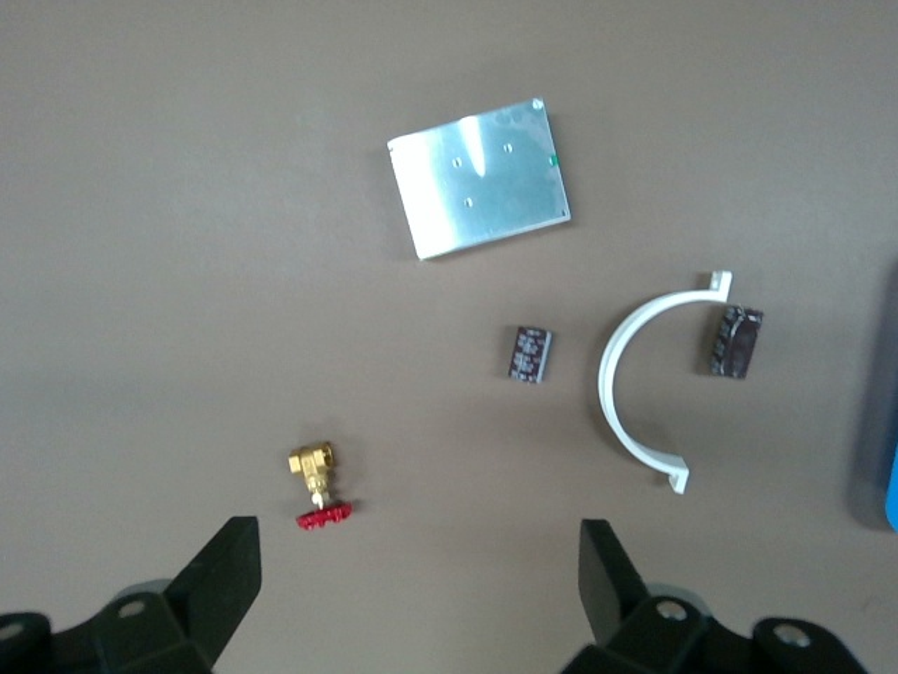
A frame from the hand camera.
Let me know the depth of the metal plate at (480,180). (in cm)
It's 44.3 centimeters away.
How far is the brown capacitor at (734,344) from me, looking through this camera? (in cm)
46.3 centimeters.
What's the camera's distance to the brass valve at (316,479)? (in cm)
Somewhere near 50.4 centimeters.
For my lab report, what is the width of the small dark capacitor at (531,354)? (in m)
Maybe 0.029 meters.
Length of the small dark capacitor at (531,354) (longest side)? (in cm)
It comes to about 4.8 centimeters.
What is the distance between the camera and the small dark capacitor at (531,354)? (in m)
I'd say 0.472 meters.
